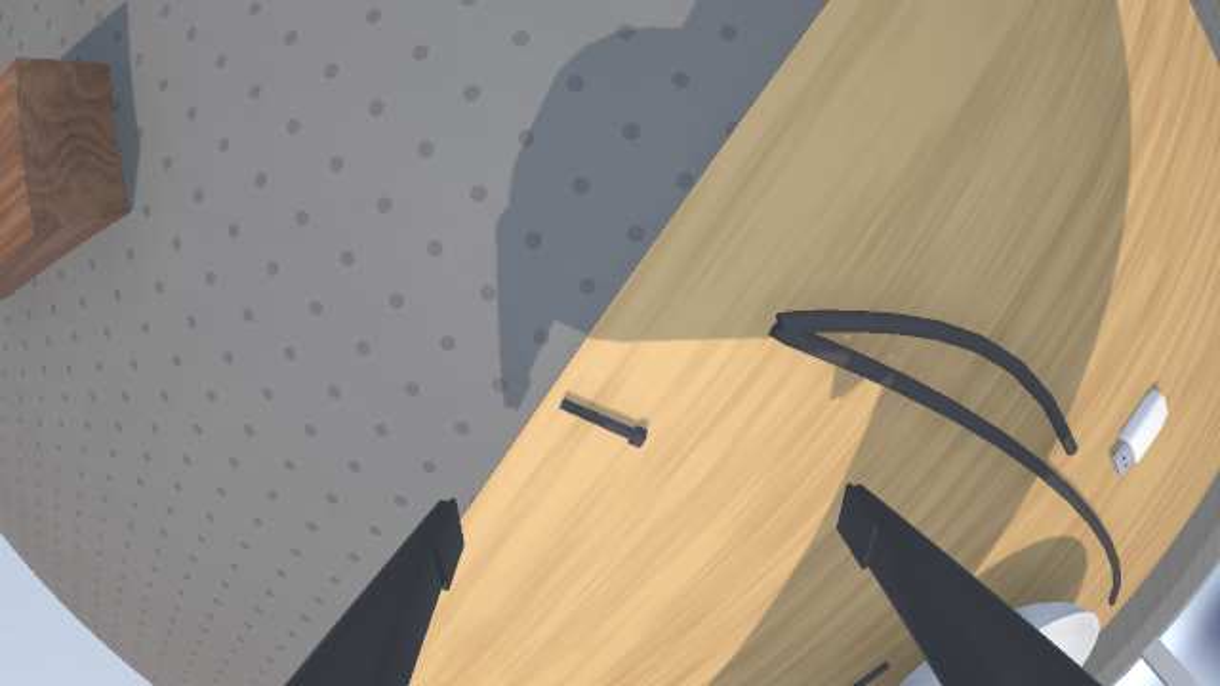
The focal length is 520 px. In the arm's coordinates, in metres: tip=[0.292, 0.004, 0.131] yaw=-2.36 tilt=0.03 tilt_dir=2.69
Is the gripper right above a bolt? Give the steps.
Bolt: at (607, 423)
Where the gripper would land: (642, 438)
Error right in the picture: about -0.009 m
Error up in the picture: about 0.006 m
Picture right, in the arm's axes = (cos(yaw), sin(yaw)) = (cos(-2.36), sin(-2.36)) = (-0.710, -0.704)
Picture up, in the arm's axes = (-sin(yaw), cos(yaw)) = (0.704, -0.710)
Move = error right * picture right + error up * picture up = -0.009 * (-0.710, -0.704) + 0.006 * (0.704, -0.710) = (0.011, 0.002) m
Goal = tip + move = (0.292, 0.004) + (0.011, 0.002) = (0.303, 0.006) m
Distance to move = sqrt(0.011^2 + 0.002^2) = 0.011 m
Lined up (within 0.02 m)? 0.011 < 0.02, so yes
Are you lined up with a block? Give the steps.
Block: at (67, 168)
Where the gripper would land: (642, 438)
Error right in the picture: about -0.144 m
Error up in the picture: about 0.081 m
Picture right, in the arm's axes = (cos(yaw), sin(yaw)) = (cos(-2.36), sin(-2.36)) = (-0.710, -0.704)
Picture up, in the arm's axes = (-sin(yaw), cos(yaw)) = (0.704, -0.710)
Move = error right * picture right + error up * picture up = -0.144 * (-0.710, -0.704) + 0.081 * (0.704, -0.710) = (0.159, 0.044) m
Goal = tip + move = (0.292, 0.004) + (0.159, 0.044) = (0.451, 0.048) m
Distance to move = sqrt(0.159^2 + 0.044^2) = 0.165 m
Lined up (within 0.02 m)? 0.165 >= 0.02, so no
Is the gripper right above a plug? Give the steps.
Plug: at (1140, 431)
Where the gripper would land: (642, 438)
Error right in the picture: about 0.198 m
Error up in the picture: about -0.015 m
Picture right, in the arm's axes = (cos(yaw), sin(yaw)) = (cos(-2.36), sin(-2.36)) = (-0.710, -0.704)
Picture up, in the arm's axes = (-sin(yaw), cos(yaw)) = (0.704, -0.710)
Move = error right * picture right + error up * picture up = 0.198 * (-0.710, -0.704) + (-0.015) * (0.704, -0.710) = (-0.151, -0.129) m
Goal = tip + move = (0.292, 0.004) + (-0.151, -0.129) = (0.141, -0.125) m
Distance to move = sqrt((-0.151)^2 + (-0.129)^2) = 0.199 m
Lined up (within 0.02 m)? 0.199 >= 0.02, so no
